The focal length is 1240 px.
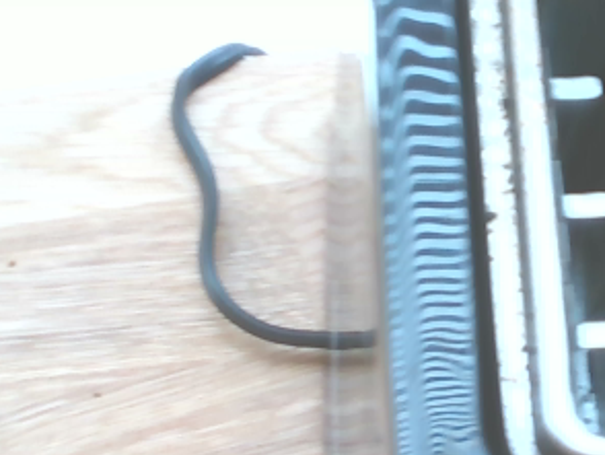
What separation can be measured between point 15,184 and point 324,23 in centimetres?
10.7

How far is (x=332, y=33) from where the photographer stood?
399 millimetres

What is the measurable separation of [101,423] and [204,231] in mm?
61

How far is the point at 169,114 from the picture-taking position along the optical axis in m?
0.379

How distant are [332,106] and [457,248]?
0.681 feet

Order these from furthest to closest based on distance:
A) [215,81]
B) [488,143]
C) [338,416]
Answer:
[215,81] → [338,416] → [488,143]

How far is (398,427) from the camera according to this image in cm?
16.8

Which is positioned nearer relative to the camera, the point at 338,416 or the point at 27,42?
the point at 338,416

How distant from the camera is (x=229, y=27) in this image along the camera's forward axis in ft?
1.303

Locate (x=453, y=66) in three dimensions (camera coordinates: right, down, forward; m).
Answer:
(0.024, -0.025, 0.197)

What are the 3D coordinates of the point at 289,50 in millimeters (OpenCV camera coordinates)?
(-4, -55, 393)

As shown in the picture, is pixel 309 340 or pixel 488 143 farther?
pixel 309 340

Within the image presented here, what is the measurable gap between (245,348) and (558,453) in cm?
18.6

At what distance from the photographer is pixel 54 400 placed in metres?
0.336

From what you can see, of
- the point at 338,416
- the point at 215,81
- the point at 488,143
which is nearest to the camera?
the point at 488,143

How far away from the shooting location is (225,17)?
39.9cm

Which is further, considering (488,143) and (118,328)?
(118,328)

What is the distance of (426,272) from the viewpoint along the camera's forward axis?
18.0cm

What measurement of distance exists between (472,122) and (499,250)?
0.022 metres

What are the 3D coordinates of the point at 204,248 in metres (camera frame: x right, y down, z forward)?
(-0.027, 0.006, 0.356)

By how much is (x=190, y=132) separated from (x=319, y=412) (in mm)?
94

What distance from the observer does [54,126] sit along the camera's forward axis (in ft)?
1.232

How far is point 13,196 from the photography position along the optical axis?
364mm
